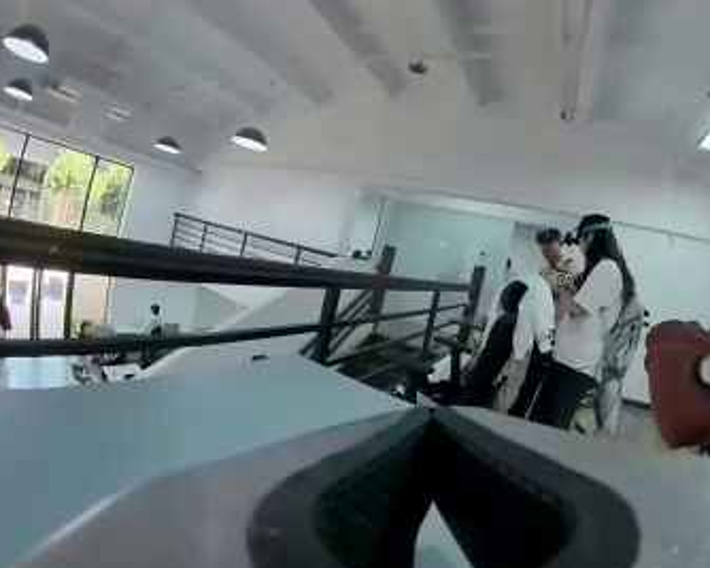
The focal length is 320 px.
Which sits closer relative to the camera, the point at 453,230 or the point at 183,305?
the point at 453,230

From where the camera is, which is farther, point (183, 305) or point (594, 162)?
point (183, 305)

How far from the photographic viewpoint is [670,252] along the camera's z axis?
2.678m

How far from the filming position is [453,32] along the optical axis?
2.688 meters

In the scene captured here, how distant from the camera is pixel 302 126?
18.227ft

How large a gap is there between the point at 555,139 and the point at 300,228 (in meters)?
4.292

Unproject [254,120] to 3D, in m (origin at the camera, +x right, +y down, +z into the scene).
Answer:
(-2.227, -3.356, 6.277)

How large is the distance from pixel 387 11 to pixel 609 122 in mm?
3127

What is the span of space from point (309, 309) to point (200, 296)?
4.997 meters

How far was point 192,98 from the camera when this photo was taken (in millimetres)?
5441

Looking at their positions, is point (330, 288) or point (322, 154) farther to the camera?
point (322, 154)

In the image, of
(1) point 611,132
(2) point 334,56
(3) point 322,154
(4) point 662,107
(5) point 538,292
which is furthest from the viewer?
(3) point 322,154

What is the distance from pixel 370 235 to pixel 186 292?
4841 millimetres

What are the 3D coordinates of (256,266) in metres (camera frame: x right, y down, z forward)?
(-0.299, -0.048, 0.979)

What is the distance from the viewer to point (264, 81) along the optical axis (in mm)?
4867

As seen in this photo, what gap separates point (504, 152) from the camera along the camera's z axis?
3.755 metres

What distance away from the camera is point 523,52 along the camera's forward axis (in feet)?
8.789

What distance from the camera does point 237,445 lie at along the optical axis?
1.762 feet

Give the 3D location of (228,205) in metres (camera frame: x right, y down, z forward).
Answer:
(-2.703, -1.604, 6.652)

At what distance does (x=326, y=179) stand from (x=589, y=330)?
4780mm

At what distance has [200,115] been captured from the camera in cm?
613.5

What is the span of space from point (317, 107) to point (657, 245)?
5.788m

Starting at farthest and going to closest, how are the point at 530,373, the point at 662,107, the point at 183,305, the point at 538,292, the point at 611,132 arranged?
1. the point at 183,305
2. the point at 611,132
3. the point at 662,107
4. the point at 530,373
5. the point at 538,292
